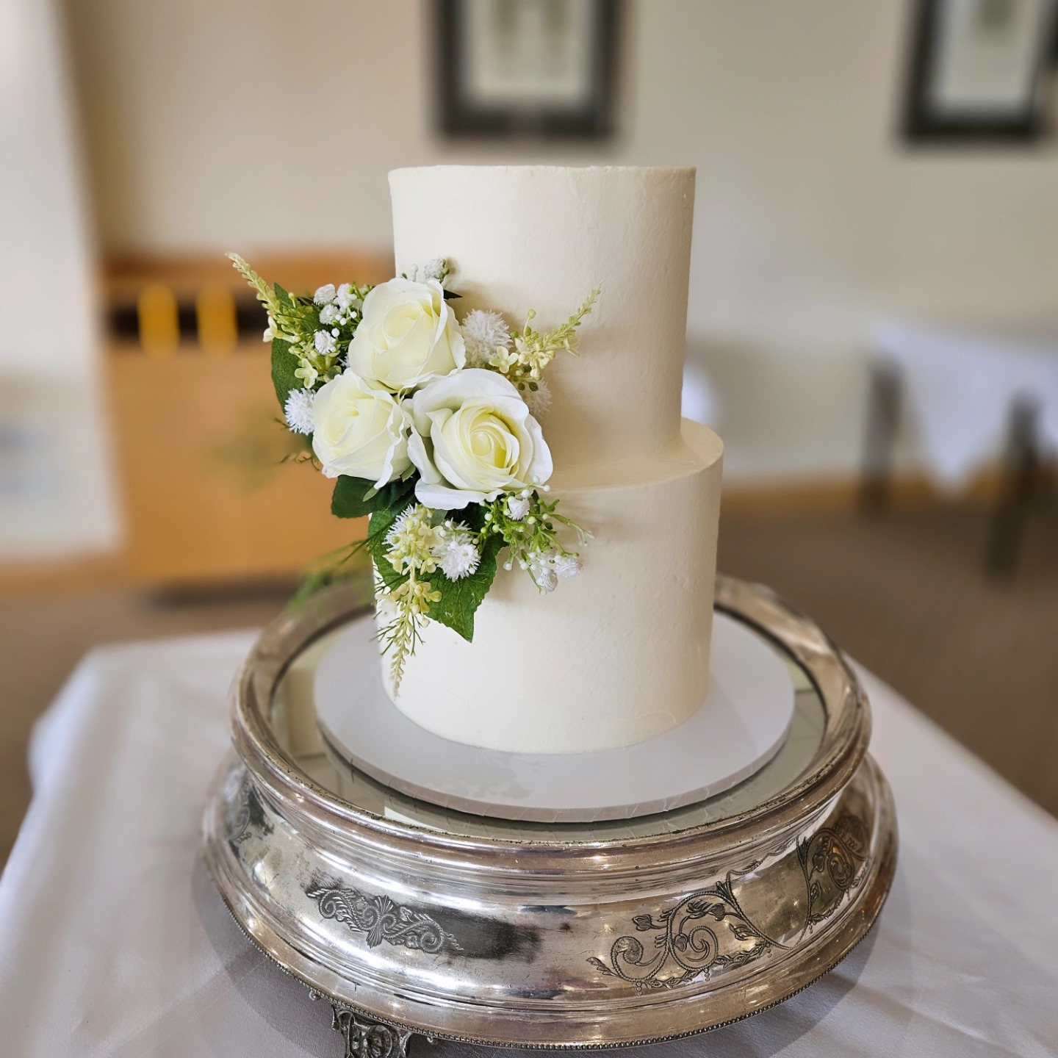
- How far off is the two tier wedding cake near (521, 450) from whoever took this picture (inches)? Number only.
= 25.1
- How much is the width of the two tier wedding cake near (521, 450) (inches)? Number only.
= 7.2
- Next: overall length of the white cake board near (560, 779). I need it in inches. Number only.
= 9.0
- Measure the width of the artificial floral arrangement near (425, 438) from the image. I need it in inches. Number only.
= 6.5
